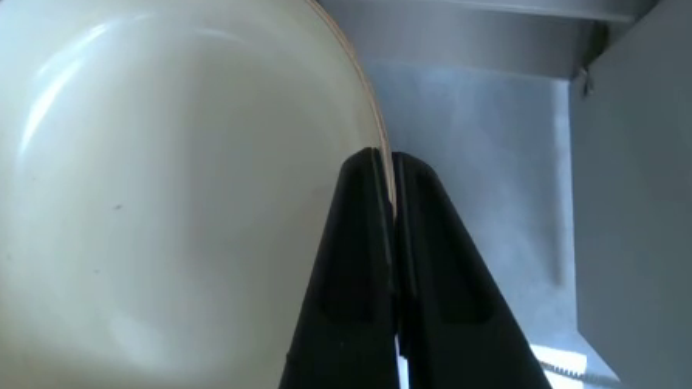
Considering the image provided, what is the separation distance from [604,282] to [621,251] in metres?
0.076

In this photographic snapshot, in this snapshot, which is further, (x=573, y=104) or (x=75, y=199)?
(x=573, y=104)

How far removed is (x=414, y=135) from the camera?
35.40 inches

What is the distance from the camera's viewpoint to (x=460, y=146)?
2.911 feet

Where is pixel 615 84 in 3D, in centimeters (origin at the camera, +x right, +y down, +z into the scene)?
(30.9, -12.6, 57.1)

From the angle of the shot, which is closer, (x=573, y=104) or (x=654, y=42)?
(x=654, y=42)

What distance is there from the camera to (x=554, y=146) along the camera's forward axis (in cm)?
86.0

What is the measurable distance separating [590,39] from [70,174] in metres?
0.684

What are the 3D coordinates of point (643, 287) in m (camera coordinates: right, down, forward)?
(0.307, 0.096, 0.518)

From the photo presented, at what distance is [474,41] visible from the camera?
30.48 inches

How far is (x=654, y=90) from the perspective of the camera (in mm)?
468

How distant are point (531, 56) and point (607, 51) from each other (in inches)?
6.96

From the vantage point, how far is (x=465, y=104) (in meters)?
0.879

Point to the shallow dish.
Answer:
(135,214)

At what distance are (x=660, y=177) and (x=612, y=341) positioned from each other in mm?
239

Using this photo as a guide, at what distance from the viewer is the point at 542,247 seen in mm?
882

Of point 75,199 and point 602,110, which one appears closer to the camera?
point 75,199

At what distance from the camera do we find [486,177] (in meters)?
0.885
